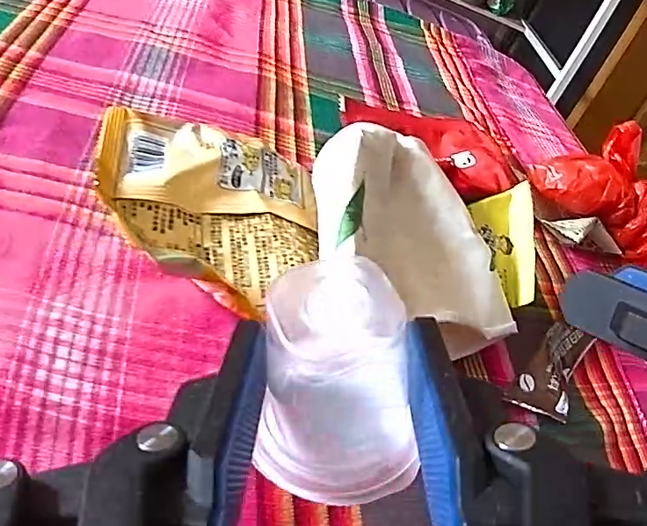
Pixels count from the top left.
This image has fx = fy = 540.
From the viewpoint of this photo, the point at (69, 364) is 5.5 in away.
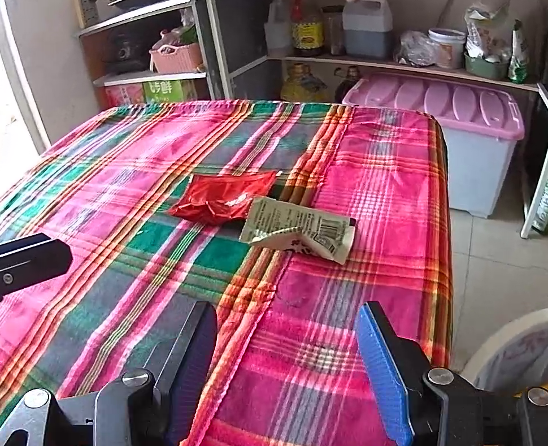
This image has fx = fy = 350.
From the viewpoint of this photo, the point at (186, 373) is 3.3 in away.
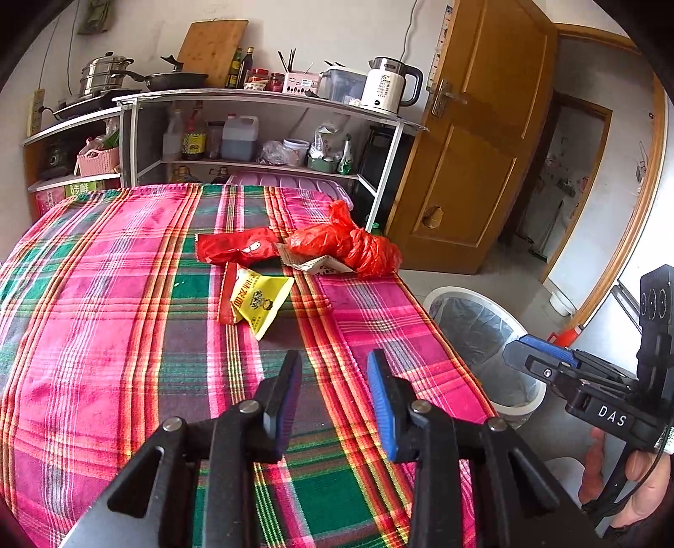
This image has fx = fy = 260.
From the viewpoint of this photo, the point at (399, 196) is 42.7 in away.
